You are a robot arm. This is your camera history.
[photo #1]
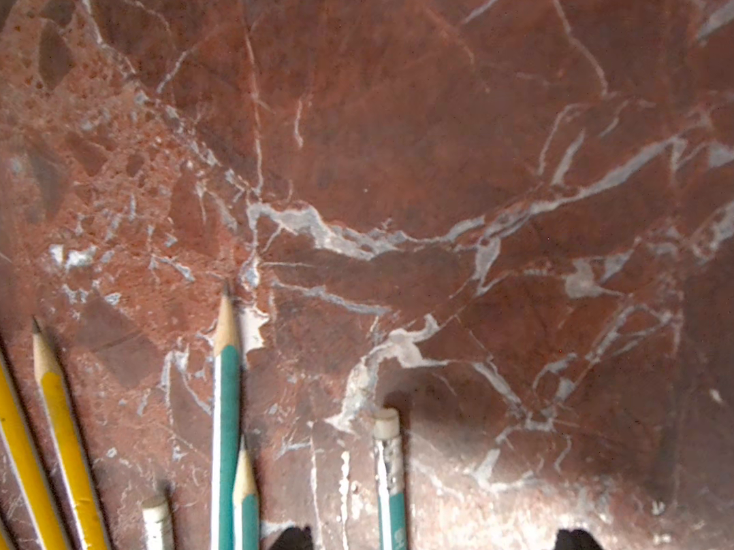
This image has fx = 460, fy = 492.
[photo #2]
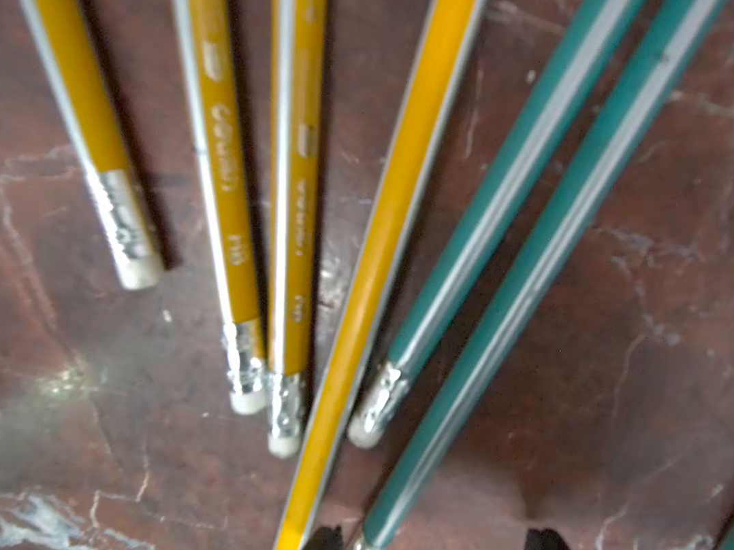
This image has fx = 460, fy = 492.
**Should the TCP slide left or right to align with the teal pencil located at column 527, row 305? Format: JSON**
{"estimate": "right"}

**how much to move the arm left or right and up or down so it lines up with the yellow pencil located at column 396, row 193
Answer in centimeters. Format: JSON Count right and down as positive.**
{"right_cm": -0.6, "down_cm": -6.7}

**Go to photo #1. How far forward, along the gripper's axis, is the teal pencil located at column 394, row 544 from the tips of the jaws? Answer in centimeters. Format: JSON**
{"estimate_cm": 2.0}

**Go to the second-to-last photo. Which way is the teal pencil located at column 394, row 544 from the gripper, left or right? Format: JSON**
{"estimate": "left"}

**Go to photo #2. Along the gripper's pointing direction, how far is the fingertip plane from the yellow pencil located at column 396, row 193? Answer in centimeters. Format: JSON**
{"estimate_cm": 0.9}

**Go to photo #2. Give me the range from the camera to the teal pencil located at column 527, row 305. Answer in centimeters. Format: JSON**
{"estimate_cm": 8.0}

